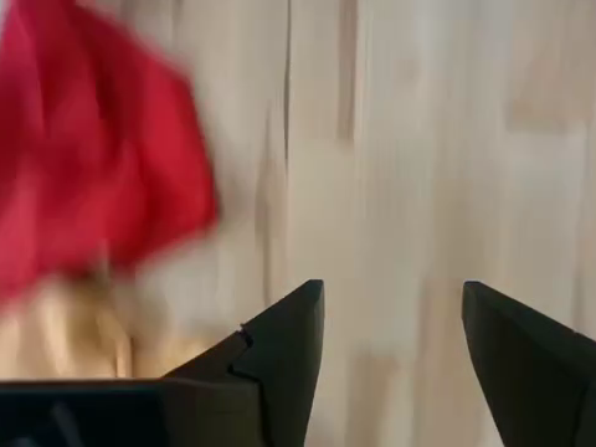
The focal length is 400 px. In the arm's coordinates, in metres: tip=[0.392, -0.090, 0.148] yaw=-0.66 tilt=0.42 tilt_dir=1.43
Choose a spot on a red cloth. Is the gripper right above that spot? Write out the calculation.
Red cloth: pixel (70, 186)
Going straight down, the gripper lands at: (424, 261)
Error right in the picture ≈ -0.226 m
Error up in the picture ≈ 0.048 m
Picture right, in the arm's axes = (cos(yaw), sin(yaw)) = (cos(-0.66), sin(-0.66)) = (0.790, -0.613)
Picture up, in the arm's axes = (-sin(yaw), cos(yaw)) = (0.613, 0.790)
Move = error right × picture right + error up × picture up = -0.226 × (0.790, -0.613) + 0.048 × (0.613, 0.790) = (-0.149, 0.176) m
Target = tip + move = (0.392, -0.090) + (-0.149, 0.176) = (0.243, 0.086) m
Length of the move = √((-0.149)² + 0.176²) = 0.231 m
Lined up (within 0.02 m)? 0.231 ≥ 0.02, so no
